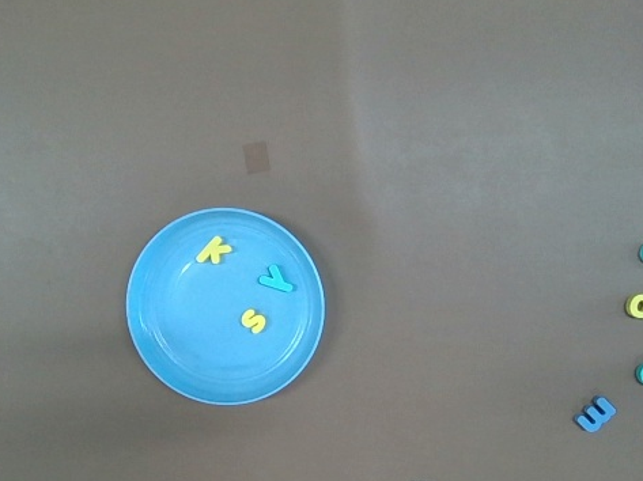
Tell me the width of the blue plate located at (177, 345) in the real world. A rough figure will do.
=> About 0.20 metres
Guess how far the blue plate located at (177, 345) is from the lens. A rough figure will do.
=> About 0.55 metres
